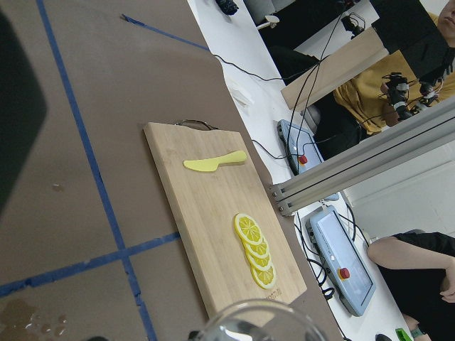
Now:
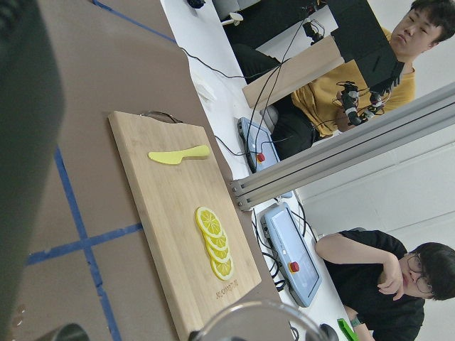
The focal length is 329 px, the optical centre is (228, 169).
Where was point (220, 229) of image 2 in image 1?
[259, 236]
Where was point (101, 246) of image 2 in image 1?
[139, 256]
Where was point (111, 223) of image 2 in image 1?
[149, 233]
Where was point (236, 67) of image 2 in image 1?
[273, 69]
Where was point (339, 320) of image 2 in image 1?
[397, 330]
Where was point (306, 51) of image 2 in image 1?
[346, 46]
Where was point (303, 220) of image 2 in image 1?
[353, 223]
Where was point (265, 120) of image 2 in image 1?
[307, 121]
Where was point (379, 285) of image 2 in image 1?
[442, 293]
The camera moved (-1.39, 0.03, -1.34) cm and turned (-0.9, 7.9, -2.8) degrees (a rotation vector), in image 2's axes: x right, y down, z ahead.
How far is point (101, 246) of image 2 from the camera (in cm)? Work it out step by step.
In image 1: (139, 256)
Lens distortion: small
With the camera's turn undone = (139, 256) rotated by (0.9, -7.9, 2.8) degrees = (84, 249)
Shift in x = 84 − 101 = -17 px
Pixels from centre = 84 − 228 = -144 px
Depth = (focal length × move right − pixels from centre × move ahead) ÷ shift = (329 × (-1.39) − (-144) × (-1.34)) ÷ (-17) = (-457.31 − 192.96) ÷ (-17) = -650.27 ÷ (-17) = 38.3 cm
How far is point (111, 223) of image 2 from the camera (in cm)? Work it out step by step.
In image 1: (149, 233)
Lens distortion: small
With the camera's turn undone = (149, 233) rotated by (0.9, -7.9, 2.8) degrees = (96, 225)
Shift in x = 96 − 111 = -15 px
Pixels from centre = 96 − 228 = -132 px
Depth = (focal length × move right − pixels from centre × move ahead) ÷ shift = (329 × (-1.39) − (-132) × (-1.34)) ÷ (-15) = (-457.31 − 176.88) ÷ (-15) = -634.19 ÷ (-15) = 42.3 cm
